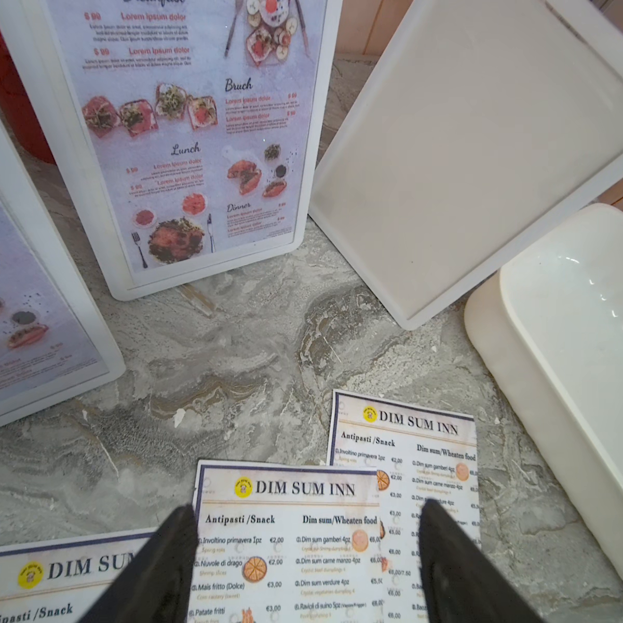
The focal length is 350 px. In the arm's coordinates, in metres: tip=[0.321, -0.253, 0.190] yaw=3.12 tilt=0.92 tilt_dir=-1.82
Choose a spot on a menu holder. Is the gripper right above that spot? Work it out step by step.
Menu holder: at (178, 94)
Where the gripper would land: (240, 496)
Gap right in the picture ≈ -0.060 m
Gap up in the picture ≈ 0.188 m
Picture right, in the arm's axes = (cos(yaw), sin(yaw)) = (cos(3.12), sin(3.12)) = (-1.000, 0.022)
Picture up, in the arm's axes = (-sin(yaw), cos(yaw)) = (-0.022, -1.000)
Move = gap right × picture right + gap up × picture up = -0.060 × (-1.000, 0.022) + 0.188 × (-0.022, -1.000) = (0.056, -0.189) m
New position = tip + move = (0.321, -0.253) + (0.056, -0.189) = (0.377, -0.442) m
Distance to move = √(0.056² + (-0.189)²) = 0.197 m
Lined up (within 0.02 m)? 0.197 ≥ 0.02, so no
